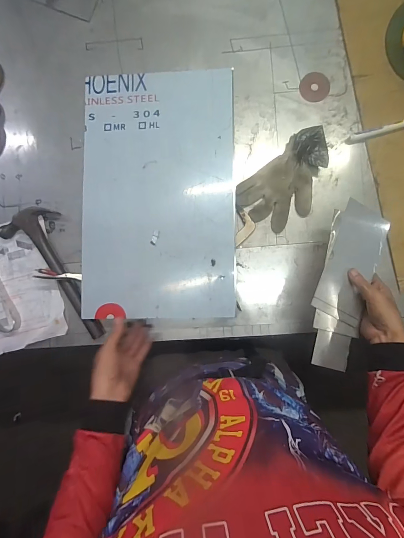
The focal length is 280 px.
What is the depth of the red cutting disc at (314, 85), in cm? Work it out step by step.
Edge pixels: (298, 87), (330, 87)
Physical span ~ 6.9 cm
Span in pixels = 330 - 298 = 32 px
Distance = focal length * physical span / span in pixels = 280 * 6.9 / 32 = 60.4 cm
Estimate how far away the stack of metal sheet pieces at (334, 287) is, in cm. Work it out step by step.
Edge pixels: (364, 205), (318, 366)
Physical span ~ 30.1 cm
Span in pixels = sqrt((364 - 318)**2 + (366 - 205)**2) = 167 px
Distance = focal length * physical span / span in pixels = 280 * 30.1 / 167 = 50.5 cm
